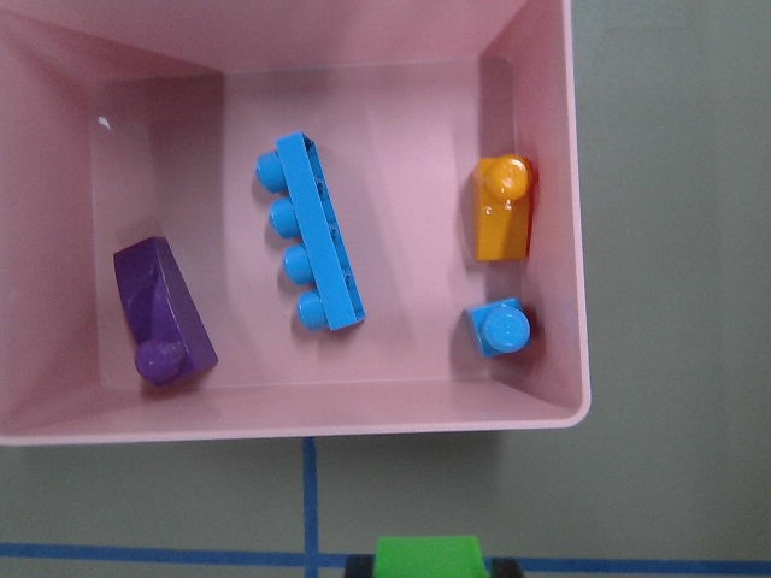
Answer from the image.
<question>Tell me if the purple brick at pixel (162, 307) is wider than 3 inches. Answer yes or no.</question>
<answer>no</answer>
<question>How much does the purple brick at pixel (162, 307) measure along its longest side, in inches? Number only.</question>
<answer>4</answer>
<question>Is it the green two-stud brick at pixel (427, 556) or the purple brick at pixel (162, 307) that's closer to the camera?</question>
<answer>green two-stud brick</answer>
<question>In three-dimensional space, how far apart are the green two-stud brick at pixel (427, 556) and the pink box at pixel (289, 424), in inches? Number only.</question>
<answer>6</answer>
